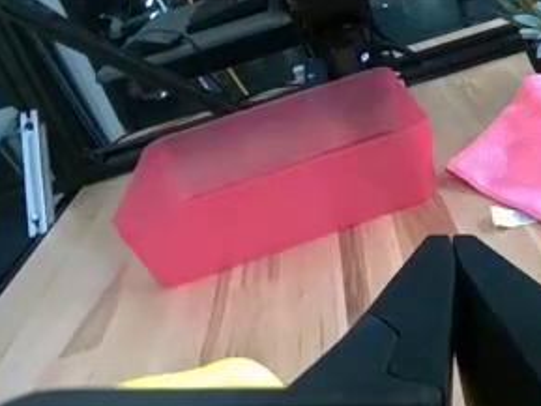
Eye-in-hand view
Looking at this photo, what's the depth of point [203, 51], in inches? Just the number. 43.0
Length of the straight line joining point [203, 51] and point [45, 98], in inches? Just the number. 15.2
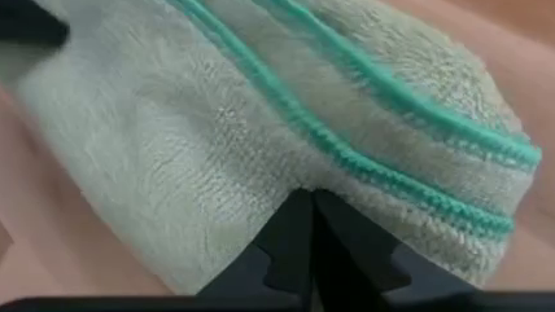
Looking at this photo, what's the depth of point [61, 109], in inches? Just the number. 7.0
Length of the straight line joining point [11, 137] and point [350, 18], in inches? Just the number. 7.0
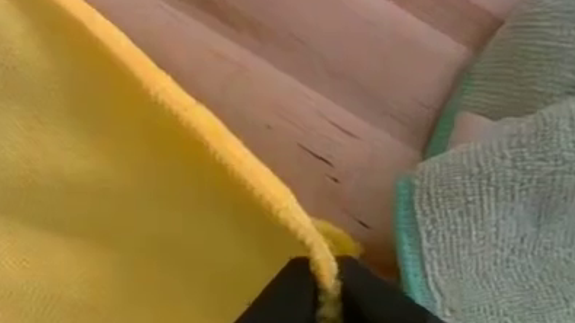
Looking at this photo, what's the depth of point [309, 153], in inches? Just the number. 6.8
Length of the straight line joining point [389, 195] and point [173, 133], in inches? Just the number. 3.1
